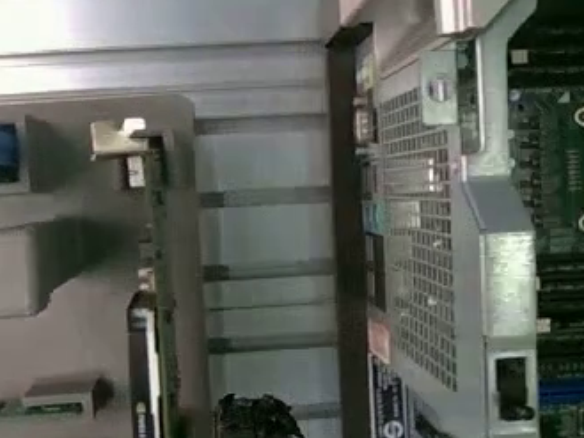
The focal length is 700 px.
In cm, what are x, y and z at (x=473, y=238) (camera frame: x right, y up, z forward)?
(5.6, -0.6, 22.5)

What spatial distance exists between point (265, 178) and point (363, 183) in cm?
5.3

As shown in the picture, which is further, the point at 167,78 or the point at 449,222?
the point at 167,78

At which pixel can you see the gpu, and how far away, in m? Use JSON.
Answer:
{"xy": [149, 334], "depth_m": 0.294}

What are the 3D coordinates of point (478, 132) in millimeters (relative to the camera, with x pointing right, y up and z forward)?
(60, 28, 235)

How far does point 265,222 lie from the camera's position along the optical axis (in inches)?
15.03

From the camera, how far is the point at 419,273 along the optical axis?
28.3 centimetres

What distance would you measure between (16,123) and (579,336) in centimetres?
30.7

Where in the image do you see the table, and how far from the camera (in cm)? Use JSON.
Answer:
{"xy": [13, 15], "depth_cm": 35.9}

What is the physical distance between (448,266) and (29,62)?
0.808ft

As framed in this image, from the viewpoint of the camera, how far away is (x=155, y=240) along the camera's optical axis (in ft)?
0.96

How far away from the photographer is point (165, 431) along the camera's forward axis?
29.7 centimetres

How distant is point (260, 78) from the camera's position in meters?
0.38

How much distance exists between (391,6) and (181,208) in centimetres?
14.6

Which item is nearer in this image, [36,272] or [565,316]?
[36,272]

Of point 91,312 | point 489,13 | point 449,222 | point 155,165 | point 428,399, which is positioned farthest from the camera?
point 91,312

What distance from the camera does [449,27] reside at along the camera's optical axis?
225 mm

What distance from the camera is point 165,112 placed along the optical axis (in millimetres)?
367

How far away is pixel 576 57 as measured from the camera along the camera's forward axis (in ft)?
1.24
